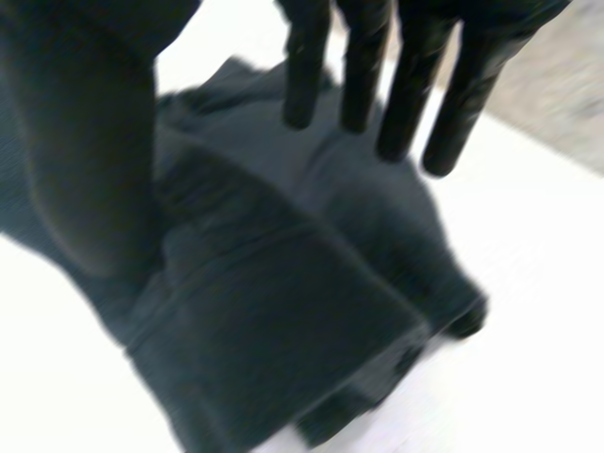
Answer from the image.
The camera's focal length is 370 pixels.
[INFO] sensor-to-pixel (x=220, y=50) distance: 603 mm
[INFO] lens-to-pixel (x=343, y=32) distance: 706 mm
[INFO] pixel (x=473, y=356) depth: 312 mm
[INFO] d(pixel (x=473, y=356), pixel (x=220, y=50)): 562 mm
